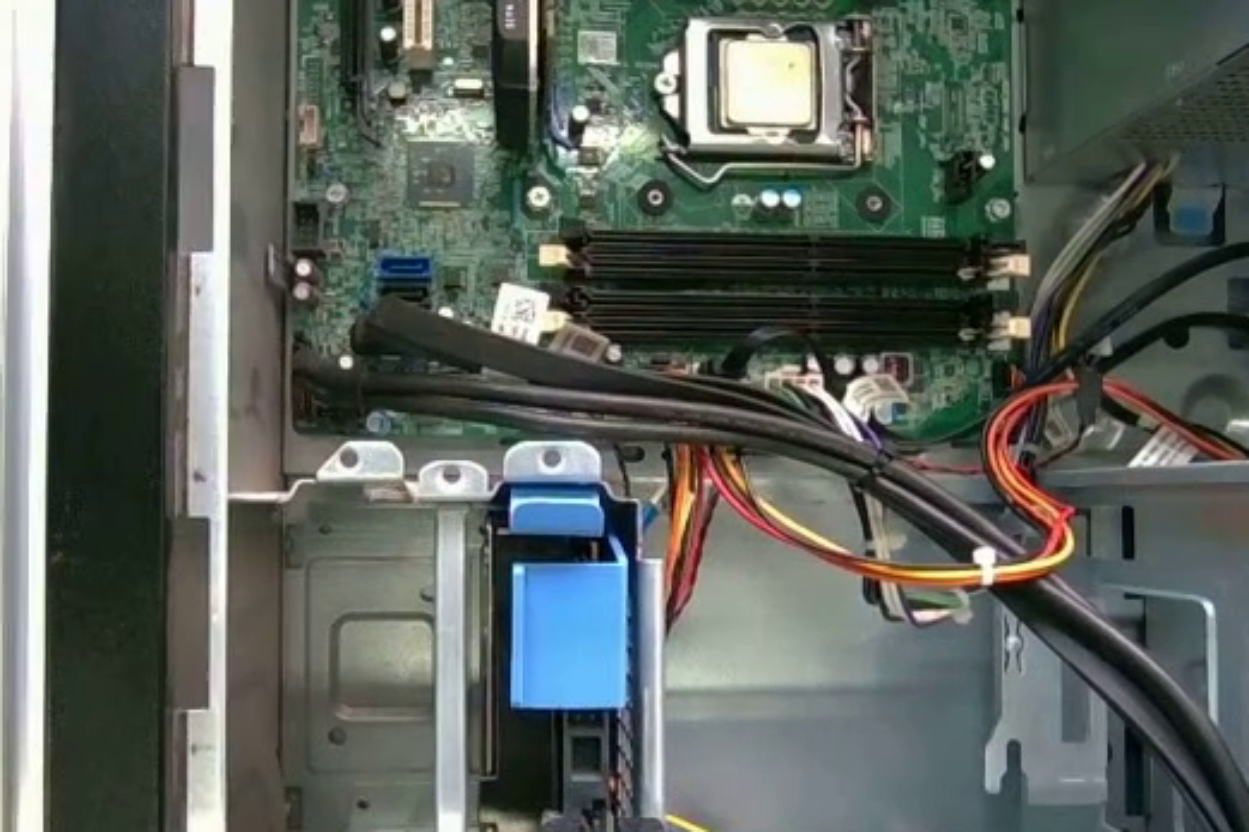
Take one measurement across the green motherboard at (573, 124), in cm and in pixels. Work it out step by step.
Real span ≈ 24.4 cm
Edges: (293, 124), (1012, 124)
Span in pixels = 1012 - 293 = 719 px
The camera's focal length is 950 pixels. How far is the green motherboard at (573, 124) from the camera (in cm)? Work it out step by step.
Distance = focal length * real span / span in pixels = 950 * 24.4 / 719 = 32.2 cm
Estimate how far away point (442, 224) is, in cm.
31.1
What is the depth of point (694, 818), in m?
0.33
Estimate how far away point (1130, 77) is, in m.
0.28
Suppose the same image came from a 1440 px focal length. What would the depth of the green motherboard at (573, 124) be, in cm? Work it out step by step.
Distance = focal length * real span / span in pixels = 1440 * 24.4 / 719 = 48.9 cm
